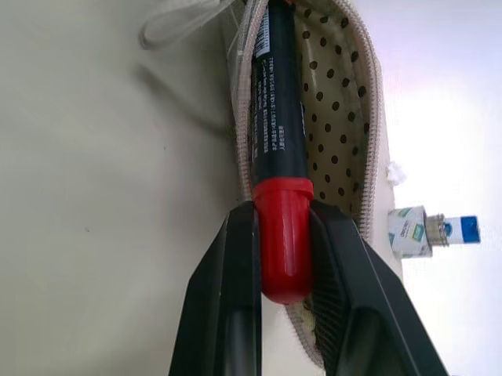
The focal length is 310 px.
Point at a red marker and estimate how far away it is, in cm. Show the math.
Location: (280, 118)
Endpoints: (252, 153), (306, 151)
Span in pixels = sqrt((306 - 252)**2 + (153 - 151)**2) = 54 px
Real span ~ 1.8 cm
Distance = focal length * real span / span in pixels = 310 * 1.8 / 54 = 10.3 cm
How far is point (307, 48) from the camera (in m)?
0.132
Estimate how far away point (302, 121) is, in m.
0.116
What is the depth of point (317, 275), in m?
0.078
